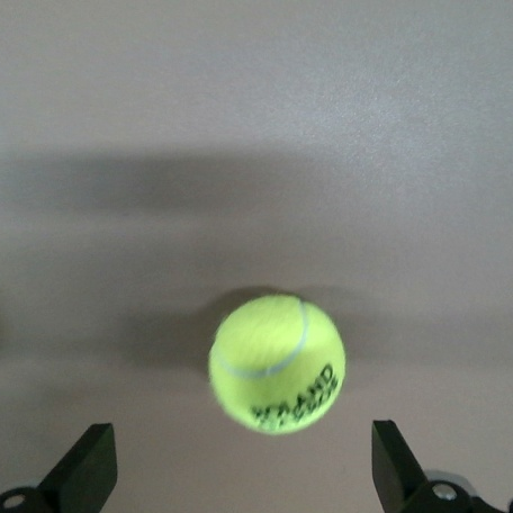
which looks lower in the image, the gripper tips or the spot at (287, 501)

The spot at (287, 501).

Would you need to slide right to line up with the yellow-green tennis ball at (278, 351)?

Yep.

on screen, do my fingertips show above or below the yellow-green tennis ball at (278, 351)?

Below.

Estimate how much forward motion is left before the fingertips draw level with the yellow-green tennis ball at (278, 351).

Approximately 30 millimetres.

